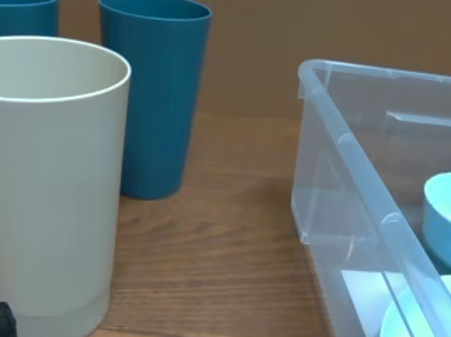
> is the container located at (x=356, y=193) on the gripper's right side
Yep.
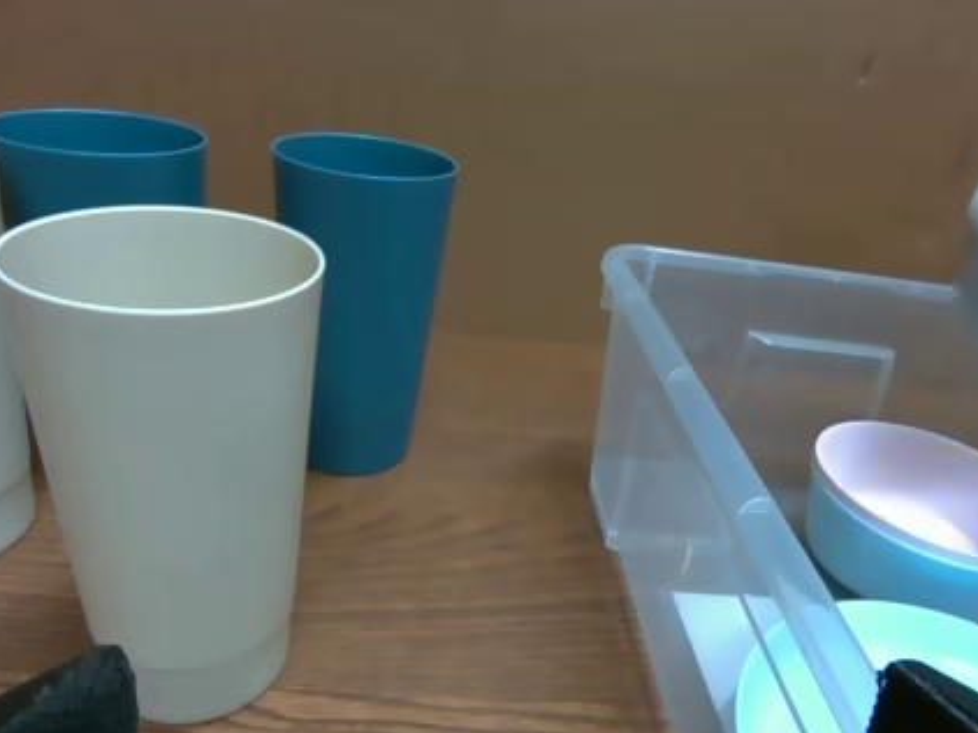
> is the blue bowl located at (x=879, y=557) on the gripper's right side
Yep.
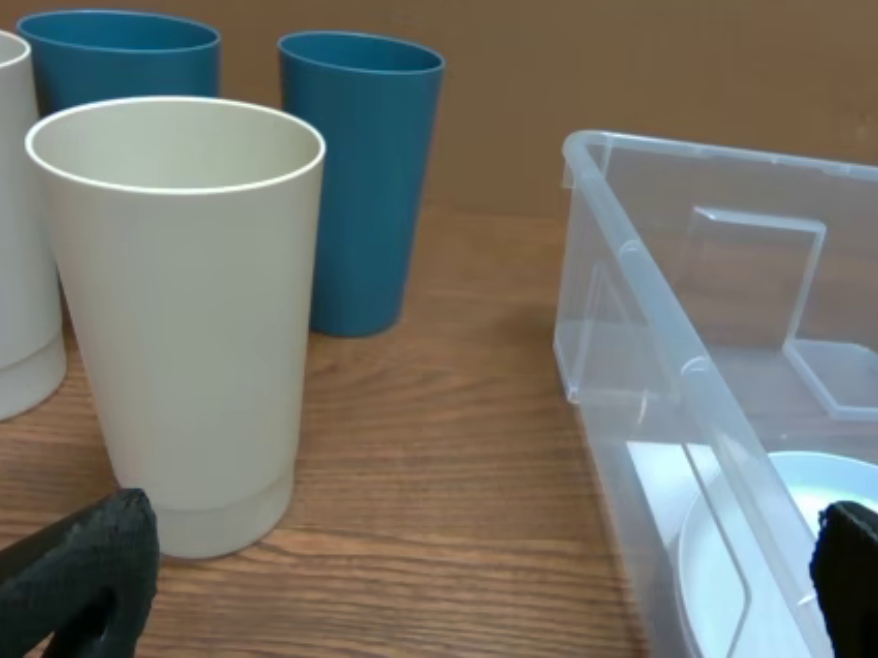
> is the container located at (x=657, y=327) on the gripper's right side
Yep.
